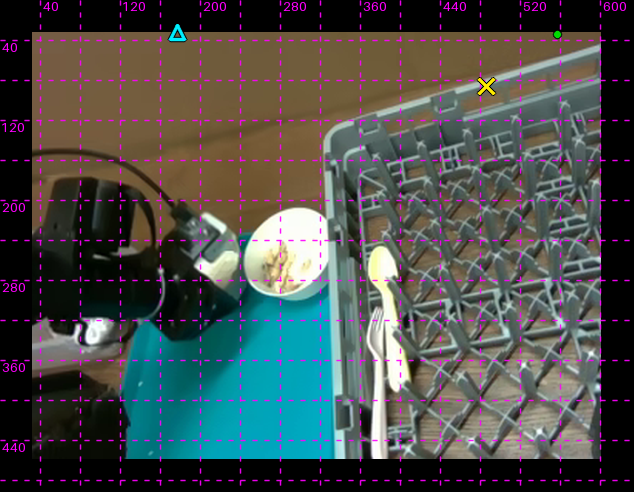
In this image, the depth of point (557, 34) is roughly 0.623 metres.
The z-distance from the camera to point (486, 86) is 0.551 metres.
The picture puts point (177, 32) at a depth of 0.698 metres.
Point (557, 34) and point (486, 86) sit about 0.172 metres from each other.
